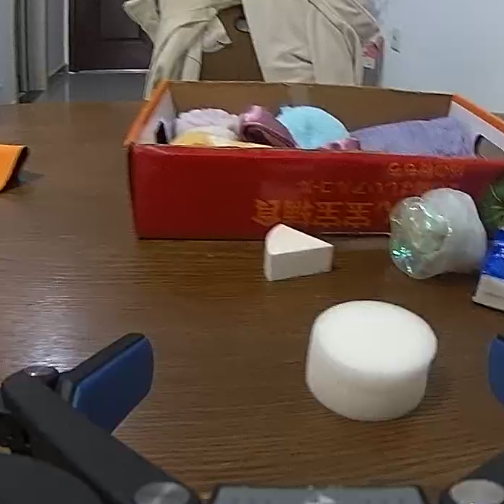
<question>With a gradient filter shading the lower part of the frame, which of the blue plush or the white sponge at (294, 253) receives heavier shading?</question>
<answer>the white sponge</answer>
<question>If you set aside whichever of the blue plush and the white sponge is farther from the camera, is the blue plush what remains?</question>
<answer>no</answer>
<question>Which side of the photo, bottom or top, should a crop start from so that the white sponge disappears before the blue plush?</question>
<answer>bottom</answer>
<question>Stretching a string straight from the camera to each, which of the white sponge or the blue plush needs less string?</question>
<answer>the white sponge</answer>
